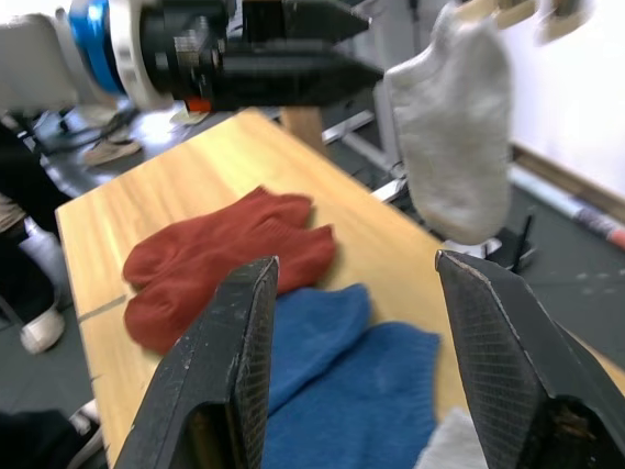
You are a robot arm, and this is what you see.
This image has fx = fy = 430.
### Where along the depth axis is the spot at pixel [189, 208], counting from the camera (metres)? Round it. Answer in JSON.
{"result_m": 0.49}

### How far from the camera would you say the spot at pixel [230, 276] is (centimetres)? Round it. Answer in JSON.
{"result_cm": 9}

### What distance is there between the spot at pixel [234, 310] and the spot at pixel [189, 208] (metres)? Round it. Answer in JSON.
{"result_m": 0.44}

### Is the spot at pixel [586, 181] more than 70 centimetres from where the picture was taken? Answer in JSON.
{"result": true}

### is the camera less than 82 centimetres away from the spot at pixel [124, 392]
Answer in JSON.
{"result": true}

